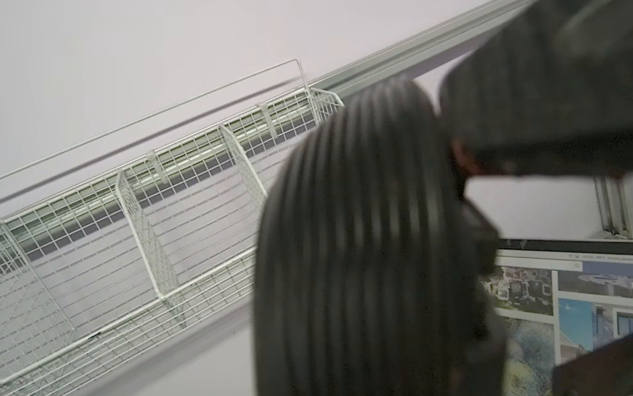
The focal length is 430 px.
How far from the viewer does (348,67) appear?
0.527m

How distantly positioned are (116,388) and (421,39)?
551 millimetres

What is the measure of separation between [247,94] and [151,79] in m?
0.102

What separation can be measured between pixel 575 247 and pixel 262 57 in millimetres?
386

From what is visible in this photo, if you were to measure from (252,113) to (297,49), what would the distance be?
96 millimetres

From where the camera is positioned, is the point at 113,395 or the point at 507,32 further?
the point at 113,395

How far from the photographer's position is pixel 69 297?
19.44 inches

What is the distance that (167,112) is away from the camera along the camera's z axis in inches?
18.97

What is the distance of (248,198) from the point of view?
0.530 metres

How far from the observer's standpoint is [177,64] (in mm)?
484

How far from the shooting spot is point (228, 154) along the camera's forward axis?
50.6 cm

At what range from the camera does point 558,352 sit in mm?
400

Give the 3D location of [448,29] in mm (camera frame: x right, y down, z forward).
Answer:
(177, -210, 555)

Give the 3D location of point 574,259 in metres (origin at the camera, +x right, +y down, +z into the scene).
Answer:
(0.246, 0.055, 0.389)

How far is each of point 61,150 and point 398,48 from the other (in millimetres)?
397

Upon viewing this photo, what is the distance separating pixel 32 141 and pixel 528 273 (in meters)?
0.516

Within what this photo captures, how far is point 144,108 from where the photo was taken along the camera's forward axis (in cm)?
48.1

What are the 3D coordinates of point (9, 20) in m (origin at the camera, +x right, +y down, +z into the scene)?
(-0.291, -0.159, 0.435)

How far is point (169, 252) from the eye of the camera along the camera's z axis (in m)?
0.513
